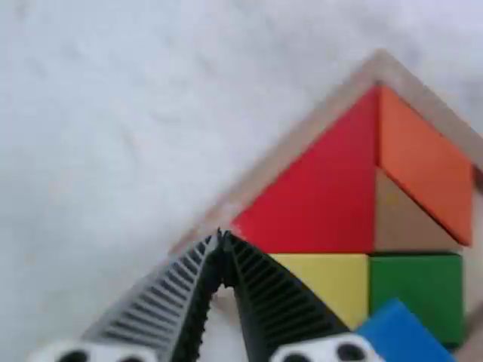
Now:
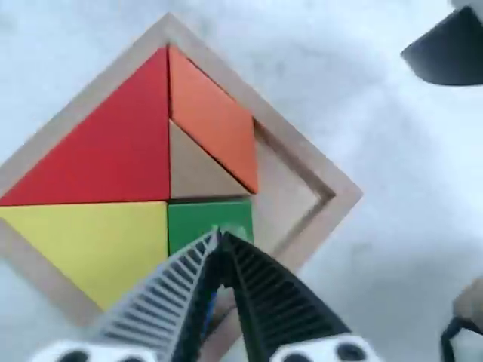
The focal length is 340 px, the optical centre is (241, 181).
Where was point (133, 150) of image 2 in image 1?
[337, 199]
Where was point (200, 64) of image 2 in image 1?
[410, 103]
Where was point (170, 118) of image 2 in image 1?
[377, 166]
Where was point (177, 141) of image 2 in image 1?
[383, 190]
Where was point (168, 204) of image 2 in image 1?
[370, 258]
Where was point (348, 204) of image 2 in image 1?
out of view
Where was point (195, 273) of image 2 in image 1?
on the gripper
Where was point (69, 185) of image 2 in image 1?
[273, 232]
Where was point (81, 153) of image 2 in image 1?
[284, 200]
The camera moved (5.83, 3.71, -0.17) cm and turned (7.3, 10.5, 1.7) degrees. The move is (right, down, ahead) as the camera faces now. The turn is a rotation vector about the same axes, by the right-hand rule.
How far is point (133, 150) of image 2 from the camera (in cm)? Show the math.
Match in image 1: (337, 199)
Lens distortion: small
Without the rotation = (337, 199) rotated by (-7.3, -10.5, -1.7) degrees = (274, 240)
Parallax in x = 274 - 133 = 141 px
Pixels from centre = 274 - 241 = 33 px
Depth = (focal length · move right - pixels from centre · move ahead) / parallax = (340 · 5.83 - 33 · (-0.17)) / 141 = (1982.2 - (-5.61)) / 141 = 1987.81 / 141 = 14.1 cm
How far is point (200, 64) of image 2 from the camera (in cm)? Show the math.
Match in image 1: (410, 103)
Lens distortion: small
Without the rotation = (410, 103) rotated by (-7.3, -10.5, -1.7) degrees = (334, 148)
Parallax in x = 334 - 200 = 134 px
Pixels from centre = 334 - 241 = 93 px
Depth = (focal length · move right - pixels from centre · move ahead) / parallax = (340 · 5.83 - 93 · (-0.17)) / 134 = (1982.2 - (-15.81)) / 134 = 1998.01 / 134 = 14.9 cm
